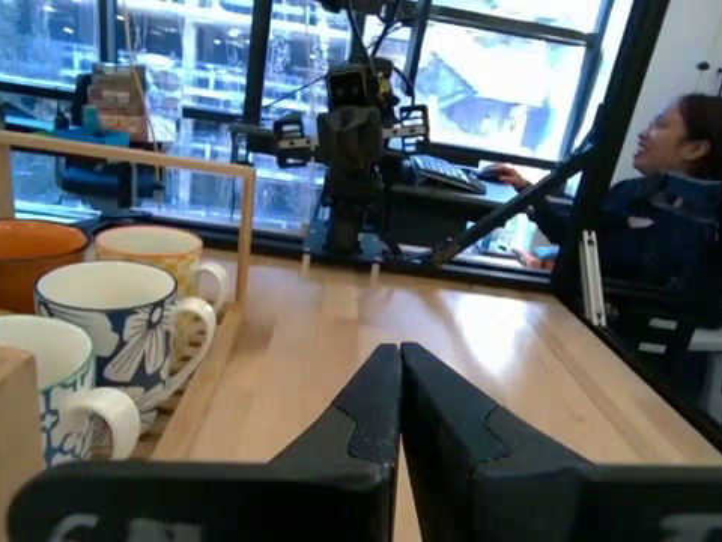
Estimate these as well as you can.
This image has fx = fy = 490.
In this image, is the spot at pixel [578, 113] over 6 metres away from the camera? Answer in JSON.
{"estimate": false}

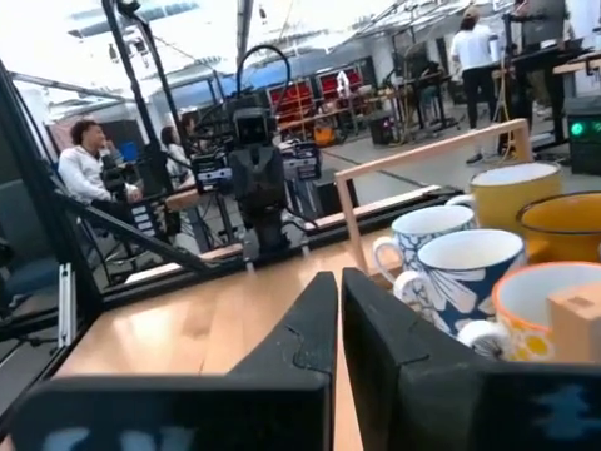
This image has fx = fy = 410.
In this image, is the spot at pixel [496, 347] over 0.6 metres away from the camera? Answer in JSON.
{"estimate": false}

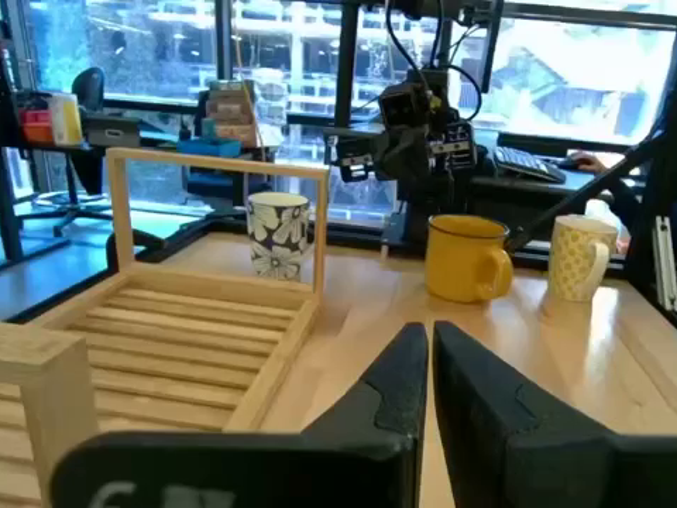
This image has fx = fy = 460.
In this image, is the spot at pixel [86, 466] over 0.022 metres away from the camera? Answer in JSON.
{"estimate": true}

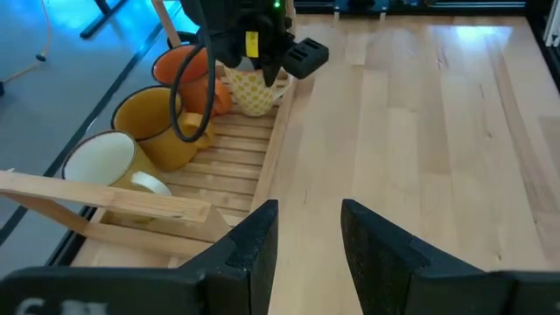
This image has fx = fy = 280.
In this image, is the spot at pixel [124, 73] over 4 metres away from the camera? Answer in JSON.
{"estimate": false}

